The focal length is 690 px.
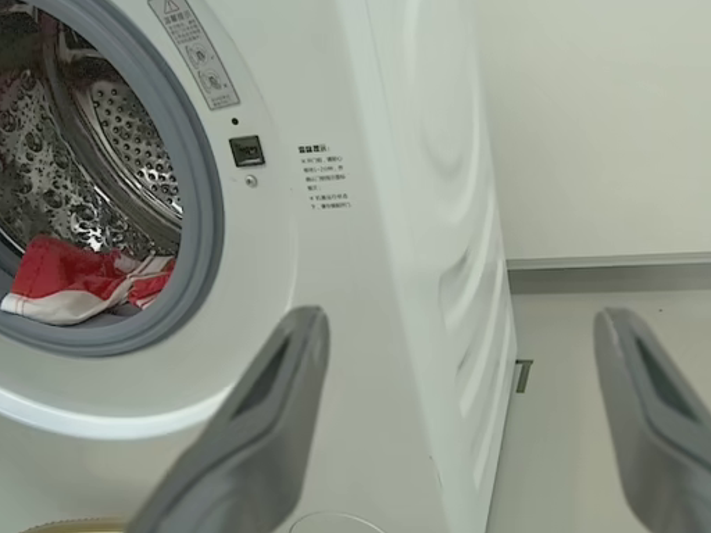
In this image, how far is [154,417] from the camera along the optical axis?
65.7 cm

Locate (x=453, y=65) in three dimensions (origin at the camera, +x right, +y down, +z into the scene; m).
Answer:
(0.103, -0.210, 0.732)

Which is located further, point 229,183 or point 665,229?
point 665,229

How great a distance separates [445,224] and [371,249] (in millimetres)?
156

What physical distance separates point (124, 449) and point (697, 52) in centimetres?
89.9

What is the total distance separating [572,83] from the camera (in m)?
1.03

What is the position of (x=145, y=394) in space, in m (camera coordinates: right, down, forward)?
(-0.192, 0.118, 0.653)

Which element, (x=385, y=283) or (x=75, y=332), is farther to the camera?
(x=75, y=332)

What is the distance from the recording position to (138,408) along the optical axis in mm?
662

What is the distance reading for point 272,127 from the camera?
19.62 inches

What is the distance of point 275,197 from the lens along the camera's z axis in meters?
0.52

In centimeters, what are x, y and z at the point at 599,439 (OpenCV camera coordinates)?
(32.1, 22.7, 87.0)

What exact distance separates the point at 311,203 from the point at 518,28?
65.9 centimetres

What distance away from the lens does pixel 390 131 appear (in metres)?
0.50

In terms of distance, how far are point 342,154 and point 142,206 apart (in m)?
0.37

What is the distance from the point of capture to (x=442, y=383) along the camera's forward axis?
0.59 metres

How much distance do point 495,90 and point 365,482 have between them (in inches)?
26.98

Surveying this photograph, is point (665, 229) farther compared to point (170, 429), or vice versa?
point (665, 229)

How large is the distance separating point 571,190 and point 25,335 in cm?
81.2

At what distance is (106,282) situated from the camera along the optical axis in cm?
71.3

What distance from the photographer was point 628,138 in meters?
1.04

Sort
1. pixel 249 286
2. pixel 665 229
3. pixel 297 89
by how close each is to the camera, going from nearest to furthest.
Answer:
pixel 297 89, pixel 249 286, pixel 665 229

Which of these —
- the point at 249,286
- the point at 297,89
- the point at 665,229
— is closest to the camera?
the point at 297,89
